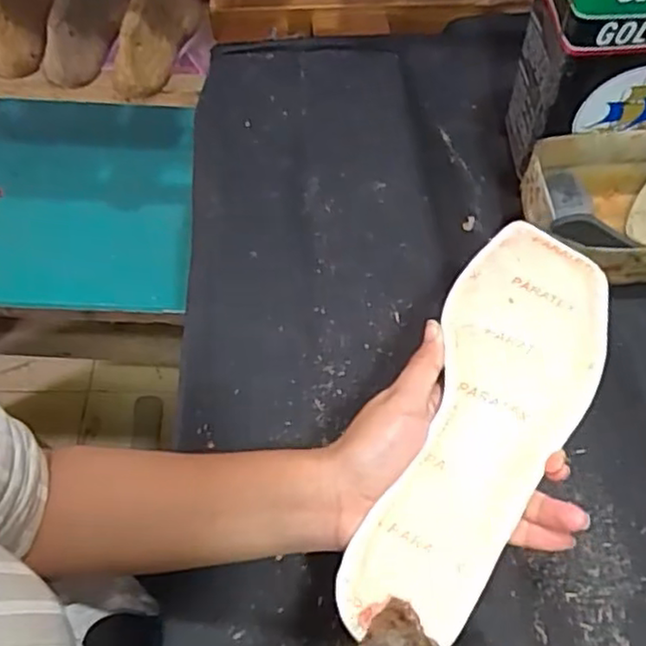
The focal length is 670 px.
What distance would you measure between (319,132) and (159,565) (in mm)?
445

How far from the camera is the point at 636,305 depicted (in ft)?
1.859

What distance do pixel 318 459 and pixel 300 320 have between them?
22.7cm

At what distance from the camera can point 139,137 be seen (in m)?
1.033

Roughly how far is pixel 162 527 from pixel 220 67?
524mm

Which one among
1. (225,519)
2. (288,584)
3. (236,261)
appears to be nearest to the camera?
(225,519)

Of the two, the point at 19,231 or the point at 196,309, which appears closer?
the point at 196,309

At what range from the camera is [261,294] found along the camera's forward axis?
0.573m

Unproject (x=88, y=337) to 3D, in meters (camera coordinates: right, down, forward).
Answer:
(-0.433, 0.026, 1.249)

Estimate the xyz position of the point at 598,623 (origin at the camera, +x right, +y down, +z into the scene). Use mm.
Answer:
(189, 206, 468)

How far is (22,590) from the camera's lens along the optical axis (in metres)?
0.285

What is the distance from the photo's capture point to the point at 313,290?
0.579 metres

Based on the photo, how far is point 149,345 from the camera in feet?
4.120

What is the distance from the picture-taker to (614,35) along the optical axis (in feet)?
1.628

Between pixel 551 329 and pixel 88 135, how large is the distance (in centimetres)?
86.2

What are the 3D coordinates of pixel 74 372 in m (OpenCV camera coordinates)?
(-0.527, 0.105, 1.439)

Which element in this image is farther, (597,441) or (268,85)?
(268,85)

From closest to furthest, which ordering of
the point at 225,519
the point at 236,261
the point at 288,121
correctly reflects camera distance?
the point at 225,519, the point at 236,261, the point at 288,121

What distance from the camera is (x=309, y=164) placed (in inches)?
25.50

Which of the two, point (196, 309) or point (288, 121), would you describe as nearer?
point (196, 309)

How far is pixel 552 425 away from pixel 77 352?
1.068 meters

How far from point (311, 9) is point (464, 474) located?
24.32 inches

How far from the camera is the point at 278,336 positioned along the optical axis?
0.551m
